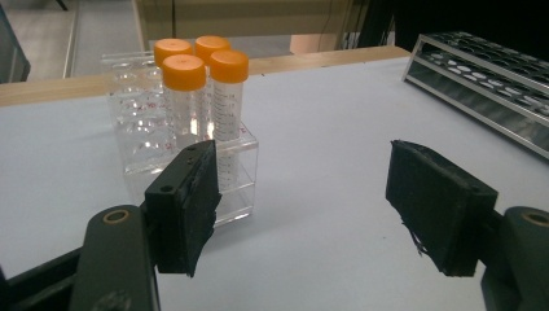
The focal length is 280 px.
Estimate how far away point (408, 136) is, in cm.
33.3
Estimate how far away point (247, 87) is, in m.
0.380
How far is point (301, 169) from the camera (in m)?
0.269
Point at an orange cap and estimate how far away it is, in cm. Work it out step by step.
Position in the image: (184, 69)
Edge pixels: (163, 72), (205, 72)
Apparent size = 205 - 163 = 42 px
Real size: about 2.0 cm
Depth = focal length * real size / apparent size = 280 * 2.0 / 42 = 13.3 cm
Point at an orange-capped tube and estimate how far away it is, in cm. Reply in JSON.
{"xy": [168, 47], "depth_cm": 15.2}
